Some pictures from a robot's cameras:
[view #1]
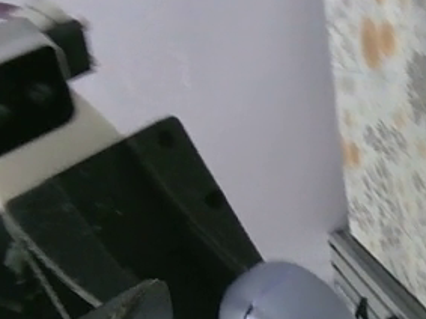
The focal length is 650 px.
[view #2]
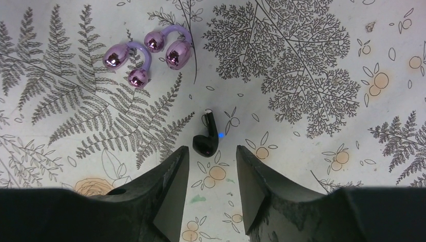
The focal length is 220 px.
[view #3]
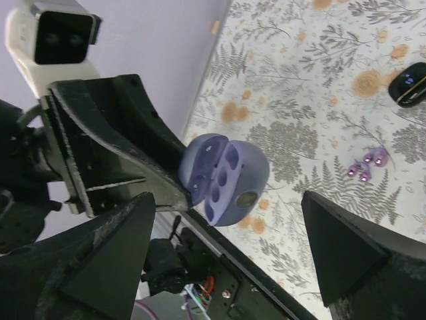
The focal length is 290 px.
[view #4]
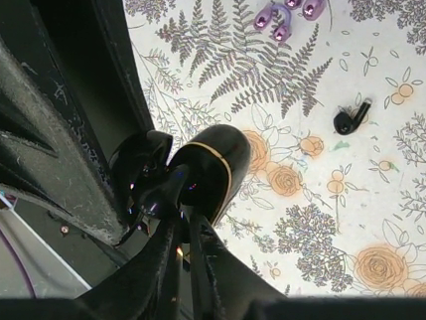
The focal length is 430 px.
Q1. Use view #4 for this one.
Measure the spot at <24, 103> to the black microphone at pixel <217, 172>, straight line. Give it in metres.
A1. From the spot at <24, 103> to the black microphone at pixel <217, 172> it is 0.062 meters.

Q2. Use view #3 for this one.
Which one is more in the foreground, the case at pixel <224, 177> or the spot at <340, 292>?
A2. Comparing the case at pixel <224, 177> with the spot at <340, 292>, the nearer to the camera is the spot at <340, 292>.

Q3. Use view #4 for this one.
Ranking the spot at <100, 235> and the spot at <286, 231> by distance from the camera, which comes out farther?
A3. Of the spot at <100, 235> and the spot at <286, 231>, the one with the larger depth is the spot at <286, 231>.

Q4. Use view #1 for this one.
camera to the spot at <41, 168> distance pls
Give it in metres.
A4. The range from the camera to the spot at <41, 168> is 0.270 meters.

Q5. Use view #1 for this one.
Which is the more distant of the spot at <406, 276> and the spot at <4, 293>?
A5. In terms of distance to the camera, between the spot at <406, 276> and the spot at <4, 293> the larger belongs to the spot at <406, 276>.

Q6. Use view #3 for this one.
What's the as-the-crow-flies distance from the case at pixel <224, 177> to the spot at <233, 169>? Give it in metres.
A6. The real-world distance between the case at pixel <224, 177> and the spot at <233, 169> is approximately 0.009 meters.

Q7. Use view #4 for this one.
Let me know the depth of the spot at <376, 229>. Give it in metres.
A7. The z-distance from the camera to the spot at <376, 229> is 0.356 meters.

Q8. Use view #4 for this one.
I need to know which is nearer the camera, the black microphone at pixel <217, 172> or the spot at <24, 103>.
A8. Of the black microphone at pixel <217, 172> and the spot at <24, 103>, the one in front from the camera's view is the spot at <24, 103>.

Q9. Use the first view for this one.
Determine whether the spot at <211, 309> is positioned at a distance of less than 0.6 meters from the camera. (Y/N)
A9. Y

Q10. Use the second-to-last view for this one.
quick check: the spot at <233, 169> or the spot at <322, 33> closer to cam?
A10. Of the spot at <322, 33> and the spot at <233, 169>, the one nearer the lens is the spot at <233, 169>.

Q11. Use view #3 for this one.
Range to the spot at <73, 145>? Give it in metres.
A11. The spot at <73, 145> lies at roughly 0.206 meters from the camera.

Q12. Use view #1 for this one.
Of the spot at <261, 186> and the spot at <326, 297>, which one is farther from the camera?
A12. Between the spot at <326, 297> and the spot at <261, 186>, the greater distance from the camera belongs to the spot at <261, 186>.

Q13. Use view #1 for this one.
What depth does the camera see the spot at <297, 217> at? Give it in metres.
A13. The camera is separated from the spot at <297, 217> by 0.833 meters.

